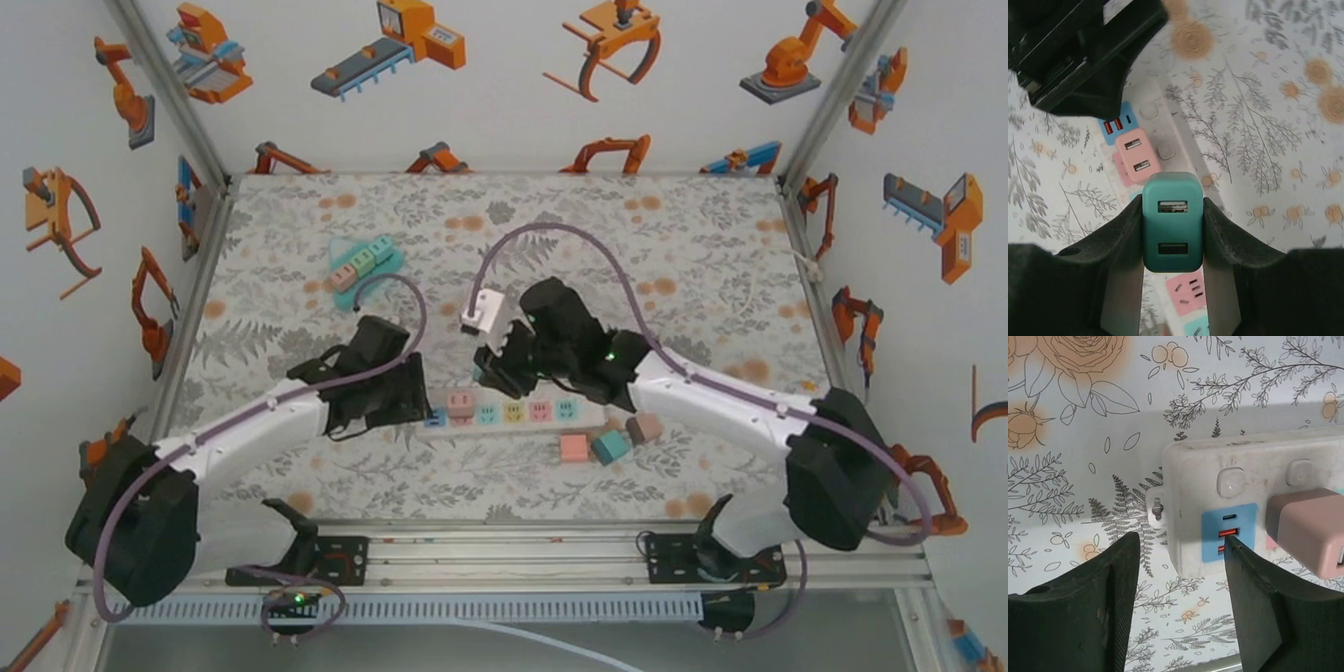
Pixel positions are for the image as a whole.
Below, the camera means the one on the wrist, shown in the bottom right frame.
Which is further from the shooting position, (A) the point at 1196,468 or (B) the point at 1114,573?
(A) the point at 1196,468

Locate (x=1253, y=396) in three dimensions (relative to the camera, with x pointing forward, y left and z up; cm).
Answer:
(16.0, -4.6, 6.3)

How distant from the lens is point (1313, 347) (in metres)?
0.158

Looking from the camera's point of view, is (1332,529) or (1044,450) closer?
(1332,529)

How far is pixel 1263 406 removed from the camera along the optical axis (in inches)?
6.47

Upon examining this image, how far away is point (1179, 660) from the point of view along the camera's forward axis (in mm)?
236

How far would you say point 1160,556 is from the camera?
18.8cm

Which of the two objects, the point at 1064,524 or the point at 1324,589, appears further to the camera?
the point at 1064,524

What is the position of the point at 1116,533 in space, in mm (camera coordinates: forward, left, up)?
(172, 37, -18)

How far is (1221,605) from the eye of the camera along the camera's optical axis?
22.3 cm

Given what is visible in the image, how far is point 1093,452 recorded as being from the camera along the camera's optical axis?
0.149m

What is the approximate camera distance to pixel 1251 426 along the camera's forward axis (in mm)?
167

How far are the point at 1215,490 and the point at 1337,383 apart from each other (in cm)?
11.1

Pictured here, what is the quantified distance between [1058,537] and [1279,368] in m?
0.163

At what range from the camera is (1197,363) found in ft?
0.475

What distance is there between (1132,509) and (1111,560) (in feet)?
0.226

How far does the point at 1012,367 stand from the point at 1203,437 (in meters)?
0.101
